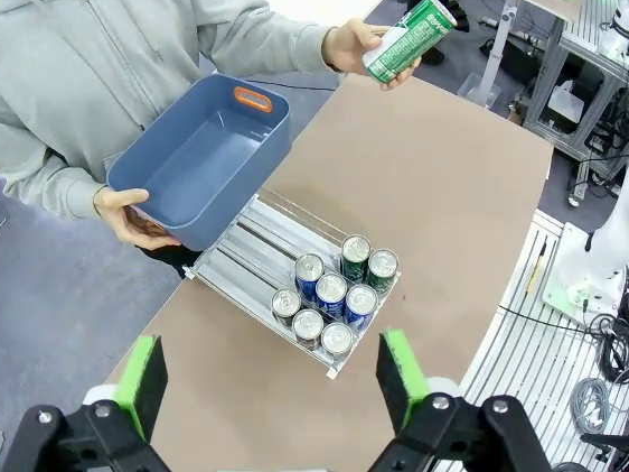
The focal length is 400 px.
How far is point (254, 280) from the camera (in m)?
0.823
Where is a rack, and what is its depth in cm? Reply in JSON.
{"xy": [250, 262], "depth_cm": 84.1}
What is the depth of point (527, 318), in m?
0.818
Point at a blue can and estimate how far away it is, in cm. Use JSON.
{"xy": [331, 287], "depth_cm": 65.1}
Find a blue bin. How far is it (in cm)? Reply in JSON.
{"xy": [207, 155], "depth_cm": 72.0}
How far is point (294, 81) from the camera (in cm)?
234.2
